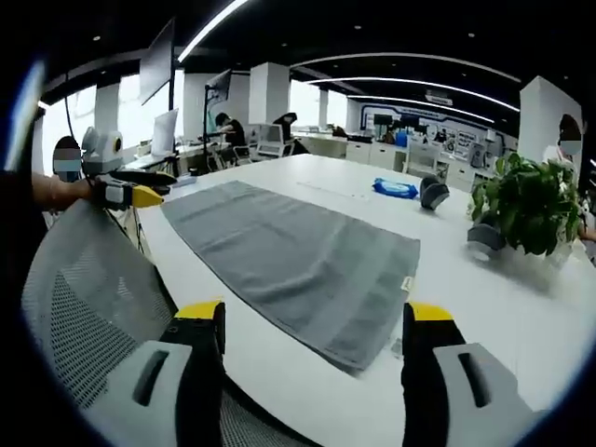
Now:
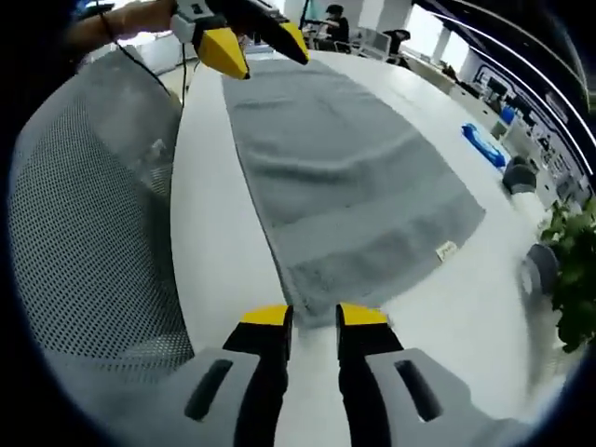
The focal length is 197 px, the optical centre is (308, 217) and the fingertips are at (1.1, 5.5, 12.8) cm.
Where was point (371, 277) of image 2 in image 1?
[372, 326]
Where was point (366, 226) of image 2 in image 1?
[351, 301]
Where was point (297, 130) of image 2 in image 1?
[265, 259]
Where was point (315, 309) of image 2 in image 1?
[357, 360]
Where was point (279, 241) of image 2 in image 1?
[308, 338]
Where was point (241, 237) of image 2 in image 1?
[282, 348]
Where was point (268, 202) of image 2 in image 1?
[283, 319]
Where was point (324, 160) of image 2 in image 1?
[298, 274]
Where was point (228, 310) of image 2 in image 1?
[306, 392]
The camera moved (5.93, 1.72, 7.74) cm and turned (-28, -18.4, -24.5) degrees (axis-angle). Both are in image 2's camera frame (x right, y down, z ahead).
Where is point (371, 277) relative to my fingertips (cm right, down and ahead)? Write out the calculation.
In image 1: (372, 326)
Lens distortion: too large to triangulate
Estimated depth ~ 16.3 cm
Right of the camera ~ 5.6 cm
Down from the camera ~ 5.3 cm
Offset = (right, down, depth) - fingertips = (5.6, 5.3, 16.3) - (1.1, 5.5, 12.8) = (4.5, -0.2, 3.5) cm
Between the fingers? no
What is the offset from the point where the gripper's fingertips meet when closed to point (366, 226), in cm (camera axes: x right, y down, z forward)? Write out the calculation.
In image 1: (351, 301)
Lens distortion: too large to triangulate
Estimated depth ~ 19.0 cm
Right of the camera ~ 5.8 cm
Down from the camera ~ 0.9 cm
Offset = (right, down, depth) - fingertips = (5.8, 0.9, 19.0) - (1.1, 5.5, 12.8) = (4.7, -4.6, 6.2) cm
Between the fingers? no
